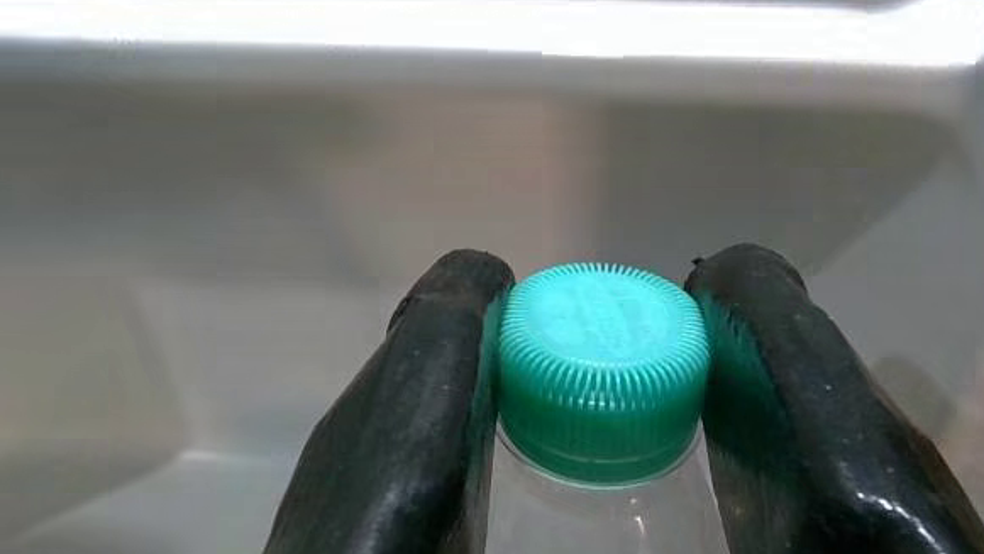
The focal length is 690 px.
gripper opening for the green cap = 1 inch.
